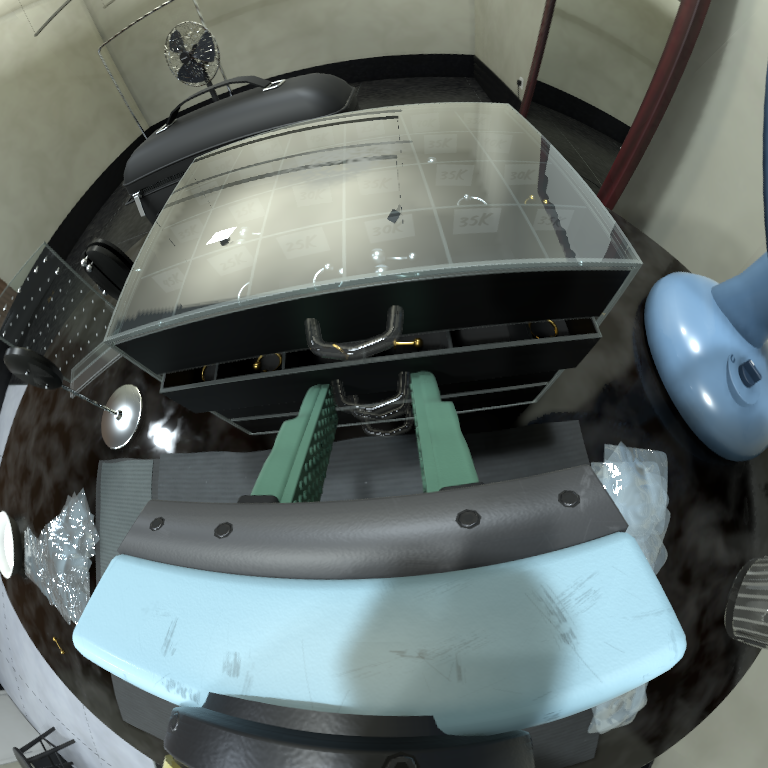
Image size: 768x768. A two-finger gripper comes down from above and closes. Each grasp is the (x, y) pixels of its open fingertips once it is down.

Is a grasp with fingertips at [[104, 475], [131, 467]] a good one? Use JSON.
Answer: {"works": false, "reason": "misses"}

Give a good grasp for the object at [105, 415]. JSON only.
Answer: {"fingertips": [[80, 410], [89, 385]]}

